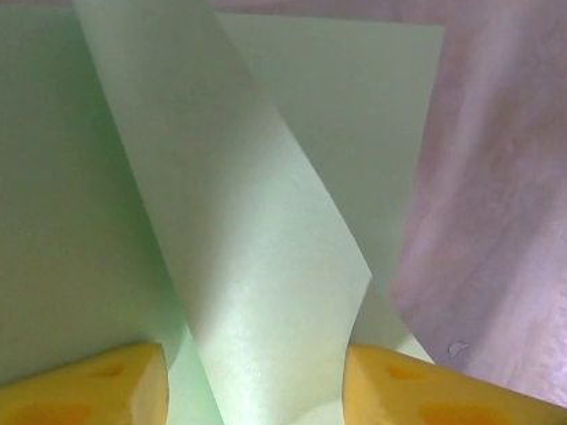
I'm trying to aim at the paper at (272, 134) — tell me the sideways and up/down shift. In centimeters, please.
right 0.3 cm, up 4.3 cm
